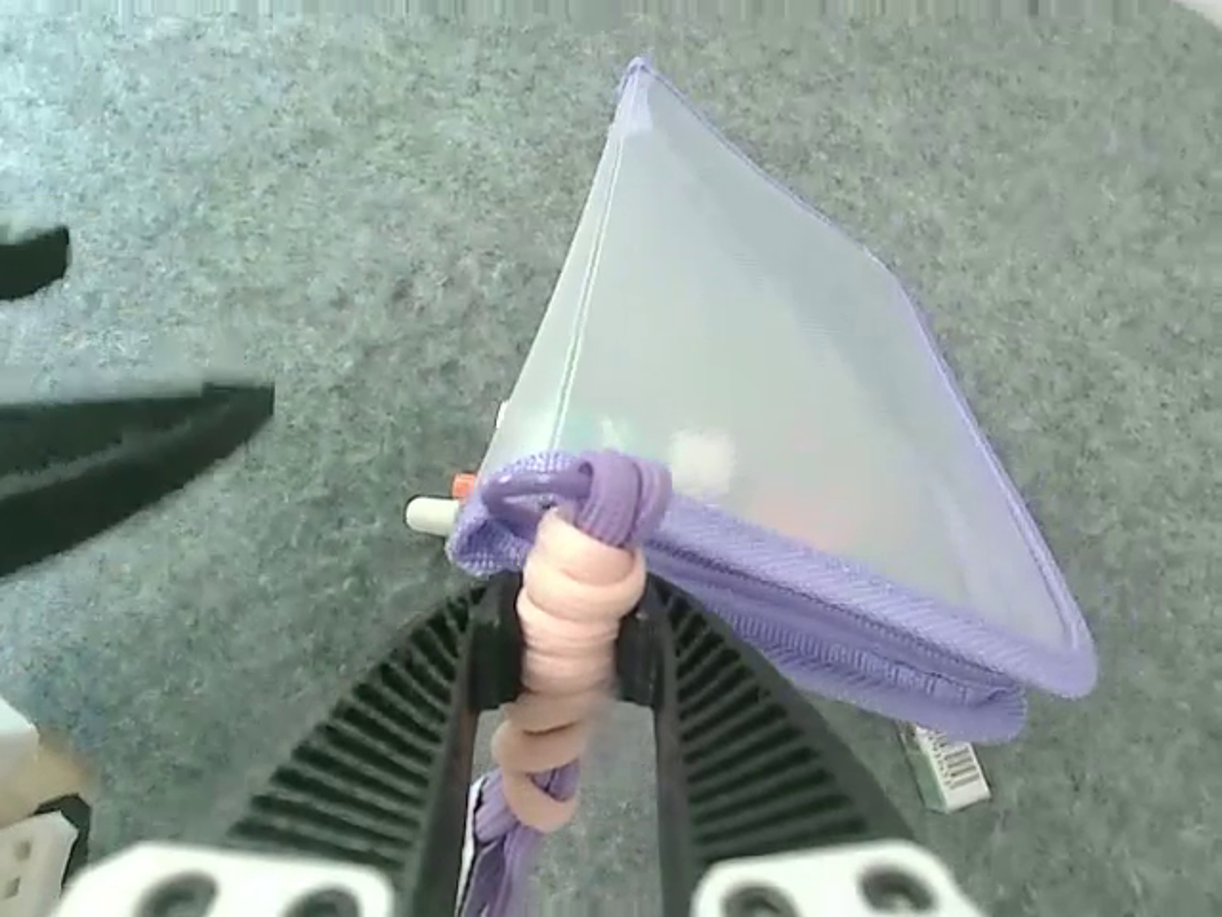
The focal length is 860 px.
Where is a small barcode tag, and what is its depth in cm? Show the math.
Location: (951, 784)
Edge pixels: (916, 773), (975, 752)
Size in pixels = √((975 − 916)² + (773 − 752)²) = 63 px
Physical size ≈ 1.9 cm
Depth = focal length × physical size ÷ size in pixels = 860 × 1.9 ÷ 63 = 25.9 cm
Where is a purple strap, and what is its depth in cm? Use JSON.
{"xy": [613, 495], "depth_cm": 12.8}
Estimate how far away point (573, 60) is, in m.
0.347
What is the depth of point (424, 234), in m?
0.321
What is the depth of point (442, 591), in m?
0.282
